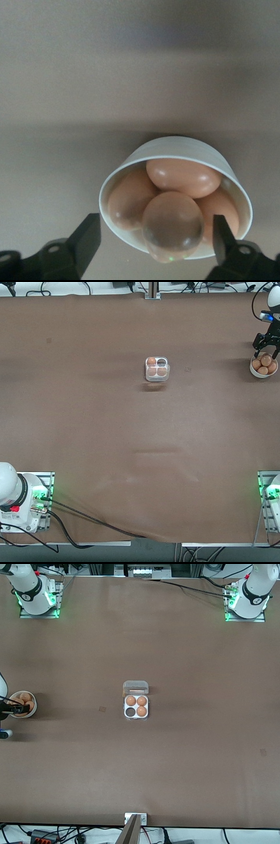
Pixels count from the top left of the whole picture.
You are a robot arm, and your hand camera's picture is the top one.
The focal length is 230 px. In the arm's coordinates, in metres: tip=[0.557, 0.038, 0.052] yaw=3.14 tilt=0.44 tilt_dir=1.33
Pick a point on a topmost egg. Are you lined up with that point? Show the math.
Topmost egg: pixel (172, 224)
Where the gripper would land: (158, 223)
Gap right in the picture ≈ 0.012 m
Gap up in the picture ≈ 0.019 m
Picture right, in the arm's axes = (cos(yaw), sin(yaw)) = (cos(3.14), sin(3.14)) = (-1.000, 0.002)
Picture up, in the arm's axes = (-sin(yaw), cos(yaw)) = (-0.002, -1.000)
Move = gap right × picture right + gap up × picture up = 0.012 × (-1.000, 0.002) + 0.019 × (-0.002, -1.000) = (-0.012, -0.019) m
New position = tip + move = (0.557, 0.038) + (-0.012, -0.019) = (0.545, 0.019) m
Distance to move = √((-0.012)² + (-0.019)²) = 0.022 m
Lined up (within 0.02 m)? 0.022 ≥ 0.02, so no
